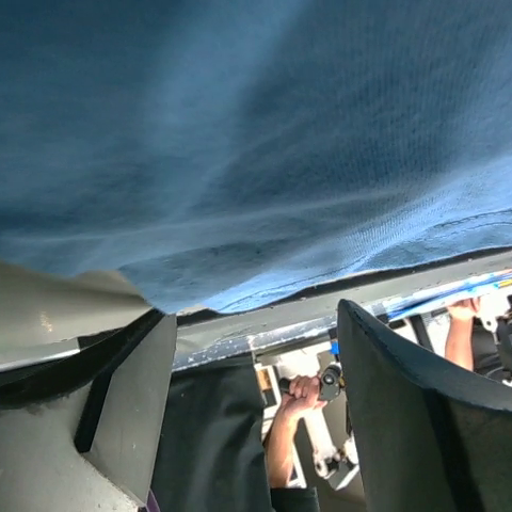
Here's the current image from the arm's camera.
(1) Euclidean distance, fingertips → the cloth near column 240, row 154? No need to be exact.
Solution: 4 in
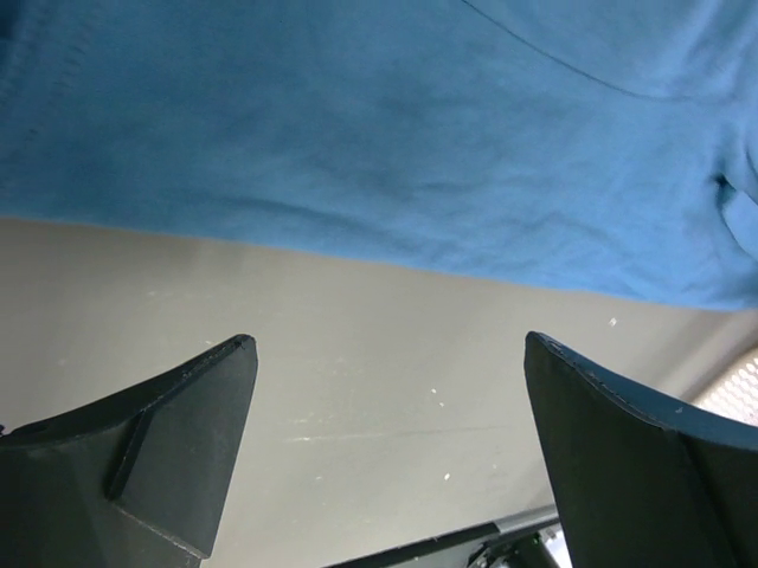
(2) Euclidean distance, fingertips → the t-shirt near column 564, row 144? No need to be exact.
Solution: 5 in
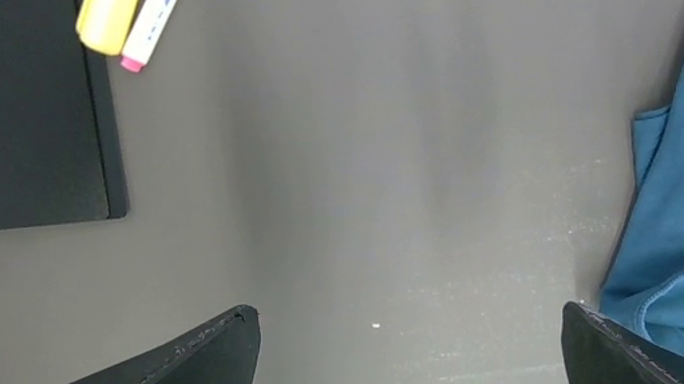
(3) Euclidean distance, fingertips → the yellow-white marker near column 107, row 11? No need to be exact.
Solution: 10 in
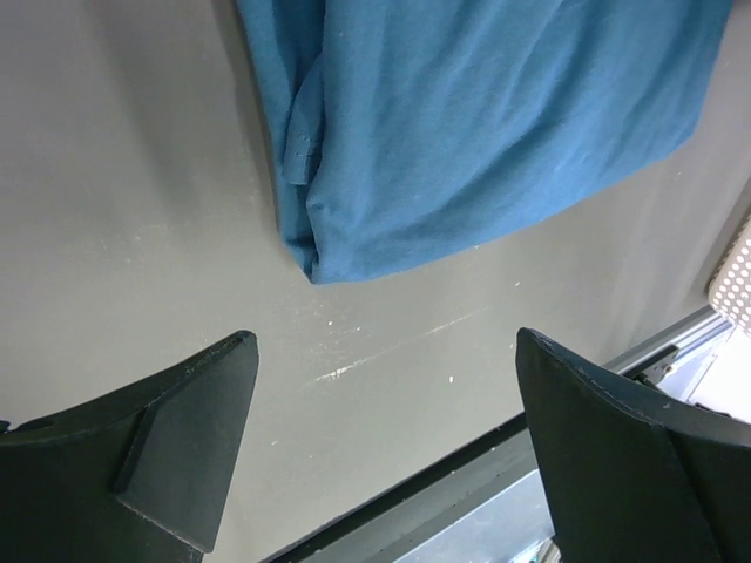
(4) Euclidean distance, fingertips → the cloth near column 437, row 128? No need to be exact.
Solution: 3 in
